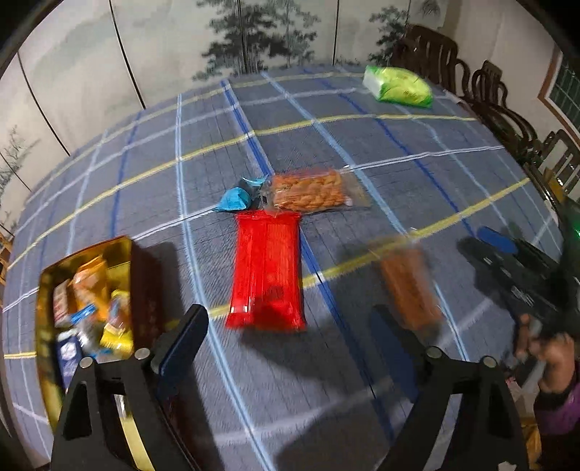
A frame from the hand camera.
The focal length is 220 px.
Along the camera's viewing axis, the small blue pack at (233,199) is 204 millimeters out.
From the viewpoint of this photo, the red pack at (266,268) is 184 millimeters away.
The depth at the surface at (274,306) is 171 millimeters.
Measured point to point, the small blue pack at (233,199) and the red pack at (266,268) are 74 millimeters apart.
Comparing the green bag at (399,86) and the surface at (327,222), the more distant object is the green bag at (399,86).
